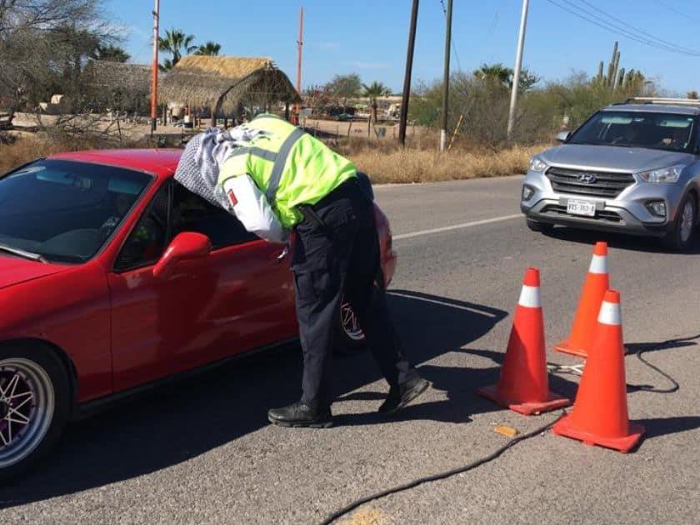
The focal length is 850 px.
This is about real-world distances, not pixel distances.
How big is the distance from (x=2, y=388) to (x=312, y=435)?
157 centimetres

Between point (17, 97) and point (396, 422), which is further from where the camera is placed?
point (17, 97)

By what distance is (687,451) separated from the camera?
4481 mm

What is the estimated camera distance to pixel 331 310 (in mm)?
4258

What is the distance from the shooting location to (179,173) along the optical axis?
170 inches

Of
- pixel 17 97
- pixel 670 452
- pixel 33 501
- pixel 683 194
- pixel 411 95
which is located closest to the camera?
pixel 33 501

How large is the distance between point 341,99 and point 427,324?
59.9 meters

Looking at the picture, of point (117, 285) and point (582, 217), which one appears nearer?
point (117, 285)

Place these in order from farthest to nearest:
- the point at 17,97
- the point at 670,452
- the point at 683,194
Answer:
the point at 17,97 → the point at 683,194 → the point at 670,452

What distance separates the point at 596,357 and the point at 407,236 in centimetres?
649

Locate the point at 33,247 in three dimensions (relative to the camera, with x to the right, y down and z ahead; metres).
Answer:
(-1.58, -0.08, 4.21)

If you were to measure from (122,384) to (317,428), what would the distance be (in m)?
1.05

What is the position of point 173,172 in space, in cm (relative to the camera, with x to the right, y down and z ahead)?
(-96, -49, 463)

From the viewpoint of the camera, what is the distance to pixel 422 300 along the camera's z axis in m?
7.54

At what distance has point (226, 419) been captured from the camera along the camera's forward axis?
14.9 ft

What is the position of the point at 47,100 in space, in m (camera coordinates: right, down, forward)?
(-8.28, -4.43, 23.04)

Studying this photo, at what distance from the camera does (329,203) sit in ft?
13.6

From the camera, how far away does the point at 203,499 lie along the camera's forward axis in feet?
11.9

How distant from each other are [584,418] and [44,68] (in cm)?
2096

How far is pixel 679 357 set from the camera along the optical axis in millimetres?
6196

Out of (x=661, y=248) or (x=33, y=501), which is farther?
(x=661, y=248)

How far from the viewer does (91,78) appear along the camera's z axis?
2281cm

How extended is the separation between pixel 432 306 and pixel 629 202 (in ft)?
13.5
